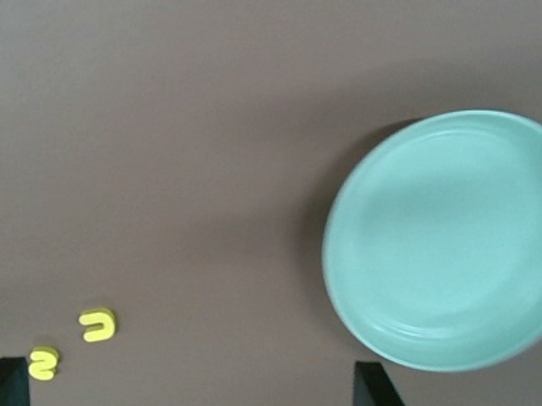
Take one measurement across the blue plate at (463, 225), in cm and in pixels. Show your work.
Real size: about 19.5 cm
Edge pixels: (460, 112), (460, 369)
Apparent size = 369 - 112 = 257 px
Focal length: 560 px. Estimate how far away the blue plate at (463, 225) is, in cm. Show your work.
Distance = focal length * real size / apparent size = 560 * 19.5 / 257 = 42.5 cm
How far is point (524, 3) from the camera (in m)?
0.381
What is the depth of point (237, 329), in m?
0.430
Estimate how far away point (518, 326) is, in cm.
42.1
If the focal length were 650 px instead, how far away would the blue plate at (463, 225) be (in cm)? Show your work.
Distance = focal length * real size / apparent size = 650 * 19.5 / 257 = 49.3 cm
